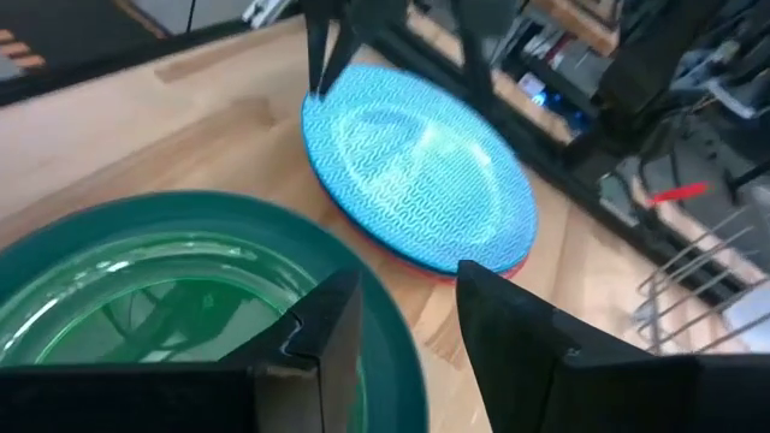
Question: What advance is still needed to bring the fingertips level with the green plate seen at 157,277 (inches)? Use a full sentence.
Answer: To be level with the green plate seen at 157,277, the gripper must still advance 2.7in.

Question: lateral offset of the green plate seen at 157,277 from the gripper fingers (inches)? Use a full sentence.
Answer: The side offset from the fingertips to the green plate seen at 157,277 works out to 4.7in to the left.

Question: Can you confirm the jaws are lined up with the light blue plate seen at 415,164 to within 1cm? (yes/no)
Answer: No

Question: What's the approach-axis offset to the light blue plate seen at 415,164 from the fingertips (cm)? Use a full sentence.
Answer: Along the gripper's pointing direction, the light blue plate seen at 415,164 lies ahead of the fingertips by 21.9cm.

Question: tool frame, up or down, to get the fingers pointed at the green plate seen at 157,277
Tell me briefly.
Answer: The gripper should go down.

